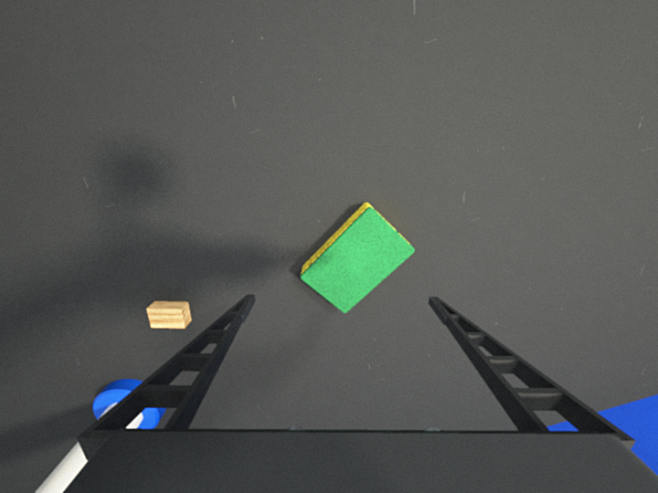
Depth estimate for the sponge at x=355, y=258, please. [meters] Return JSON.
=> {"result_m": 0.264}
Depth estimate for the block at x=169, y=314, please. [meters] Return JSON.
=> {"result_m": 0.297}
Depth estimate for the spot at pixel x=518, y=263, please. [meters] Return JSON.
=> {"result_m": 0.301}
